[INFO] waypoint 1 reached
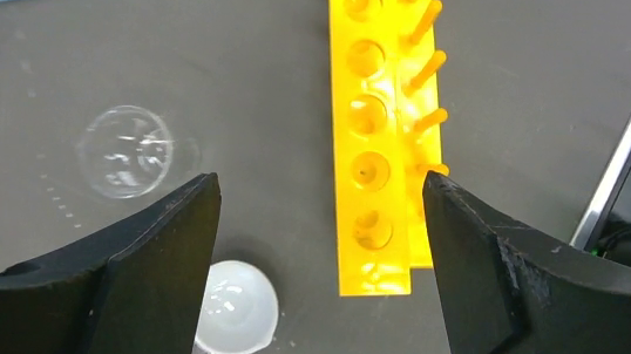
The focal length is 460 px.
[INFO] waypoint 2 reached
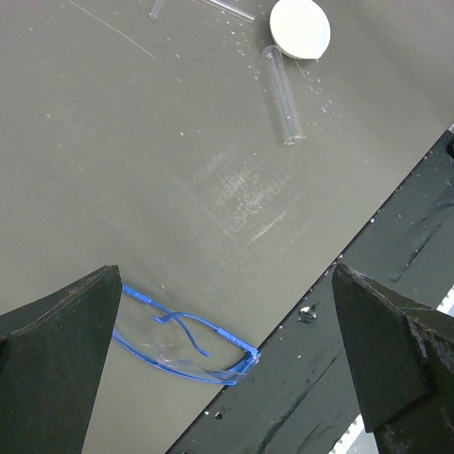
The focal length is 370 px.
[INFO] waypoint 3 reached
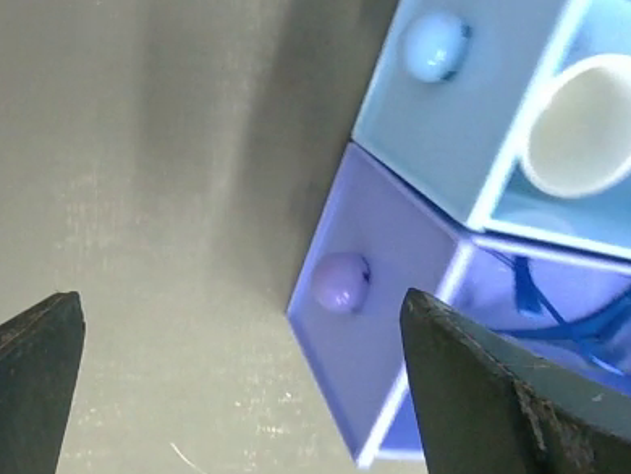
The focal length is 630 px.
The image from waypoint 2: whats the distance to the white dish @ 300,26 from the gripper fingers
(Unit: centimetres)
32.5
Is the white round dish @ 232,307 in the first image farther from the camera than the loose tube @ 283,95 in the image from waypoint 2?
no
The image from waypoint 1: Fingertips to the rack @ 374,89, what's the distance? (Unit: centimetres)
11.7
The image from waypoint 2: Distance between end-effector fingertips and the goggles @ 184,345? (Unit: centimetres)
19.8
